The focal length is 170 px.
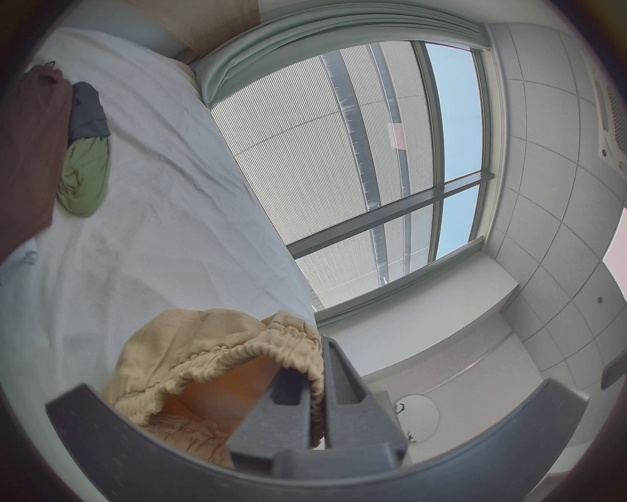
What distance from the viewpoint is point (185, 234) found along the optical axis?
37.0cm

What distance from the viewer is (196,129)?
532 millimetres

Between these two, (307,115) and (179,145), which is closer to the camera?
(179,145)

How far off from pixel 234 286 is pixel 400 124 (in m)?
1.564

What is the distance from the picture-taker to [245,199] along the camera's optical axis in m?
0.893

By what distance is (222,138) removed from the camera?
81.7 centimetres

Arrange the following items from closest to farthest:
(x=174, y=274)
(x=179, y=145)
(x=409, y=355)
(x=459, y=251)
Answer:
(x=174, y=274), (x=179, y=145), (x=409, y=355), (x=459, y=251)

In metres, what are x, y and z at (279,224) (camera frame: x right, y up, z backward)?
(-0.290, 0.234, -1.420)

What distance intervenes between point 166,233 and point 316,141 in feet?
3.629

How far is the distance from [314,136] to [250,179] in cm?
54.8

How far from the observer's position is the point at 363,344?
5.659 feet

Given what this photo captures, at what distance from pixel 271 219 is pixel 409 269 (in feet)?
5.893

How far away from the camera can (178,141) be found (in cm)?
40.3

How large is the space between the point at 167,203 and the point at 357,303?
1953 mm

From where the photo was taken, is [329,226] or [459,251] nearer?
[329,226]

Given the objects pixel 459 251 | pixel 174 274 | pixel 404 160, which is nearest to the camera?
pixel 174 274

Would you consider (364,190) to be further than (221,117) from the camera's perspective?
Yes

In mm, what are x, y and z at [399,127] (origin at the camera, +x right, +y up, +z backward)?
(695, 988, -1067)

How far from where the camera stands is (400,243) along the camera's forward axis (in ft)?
5.596

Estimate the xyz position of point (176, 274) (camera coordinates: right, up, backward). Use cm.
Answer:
(-29.6, -5.1, -30.2)

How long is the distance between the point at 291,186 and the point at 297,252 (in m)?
0.565

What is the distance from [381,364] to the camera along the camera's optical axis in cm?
151.1

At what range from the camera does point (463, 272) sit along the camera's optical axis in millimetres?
1832
